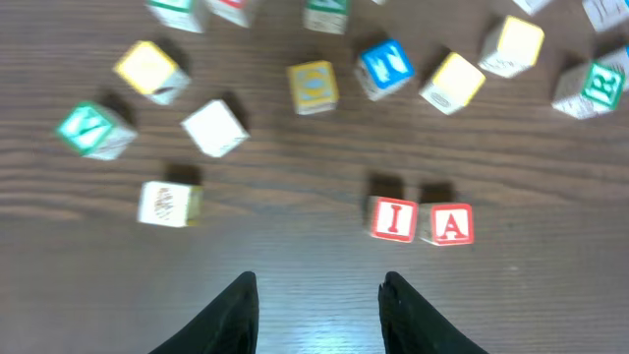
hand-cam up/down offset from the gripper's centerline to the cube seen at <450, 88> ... Up: 3 centimetres
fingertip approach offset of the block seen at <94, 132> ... 15 centimetres
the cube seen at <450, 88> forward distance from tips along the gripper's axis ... 17 centimetres
